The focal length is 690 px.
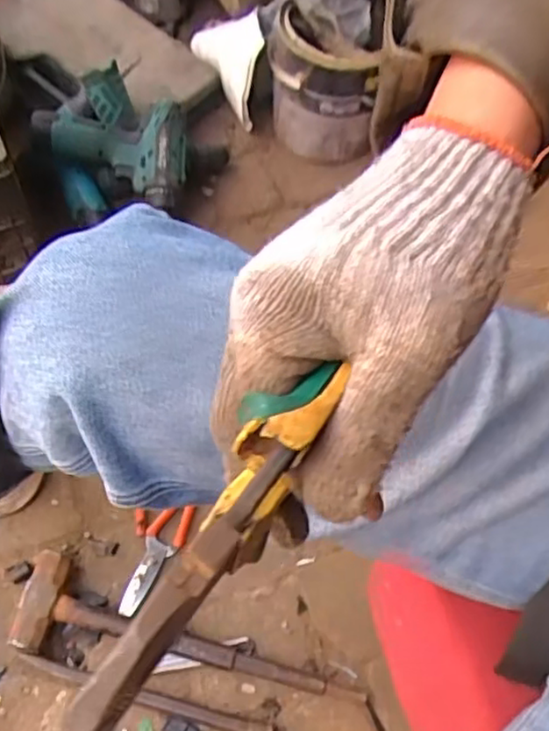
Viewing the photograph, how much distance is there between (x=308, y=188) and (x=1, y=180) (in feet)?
1.325

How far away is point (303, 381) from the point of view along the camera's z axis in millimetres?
222

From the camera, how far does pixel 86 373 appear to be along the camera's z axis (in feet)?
1.099

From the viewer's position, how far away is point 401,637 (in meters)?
0.580

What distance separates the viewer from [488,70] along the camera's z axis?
0.231 m

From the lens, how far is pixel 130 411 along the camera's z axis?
0.346 m

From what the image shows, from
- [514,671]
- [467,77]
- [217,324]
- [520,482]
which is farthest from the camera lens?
[514,671]

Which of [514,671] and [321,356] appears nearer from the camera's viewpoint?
[321,356]

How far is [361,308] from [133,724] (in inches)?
22.38

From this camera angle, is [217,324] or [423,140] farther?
[217,324]

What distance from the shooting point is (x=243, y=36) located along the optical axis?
888mm

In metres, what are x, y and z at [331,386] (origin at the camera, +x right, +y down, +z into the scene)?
(0.017, 0.007, 0.219)

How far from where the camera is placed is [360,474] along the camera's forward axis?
8.27 inches

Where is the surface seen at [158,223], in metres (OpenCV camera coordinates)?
(-0.061, -0.072, 0.364)

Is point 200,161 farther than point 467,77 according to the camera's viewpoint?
Yes

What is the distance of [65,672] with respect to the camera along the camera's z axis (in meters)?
0.630

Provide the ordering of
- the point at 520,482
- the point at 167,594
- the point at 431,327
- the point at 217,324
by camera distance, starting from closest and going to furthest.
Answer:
the point at 167,594, the point at 431,327, the point at 217,324, the point at 520,482

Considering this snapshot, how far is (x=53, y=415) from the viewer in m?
0.359

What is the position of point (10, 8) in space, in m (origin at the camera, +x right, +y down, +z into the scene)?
(-0.347, -0.459, 0.942)

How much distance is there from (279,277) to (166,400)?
14.0 centimetres

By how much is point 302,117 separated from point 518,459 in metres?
0.648

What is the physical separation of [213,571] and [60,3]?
0.903m

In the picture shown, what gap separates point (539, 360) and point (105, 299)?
242mm
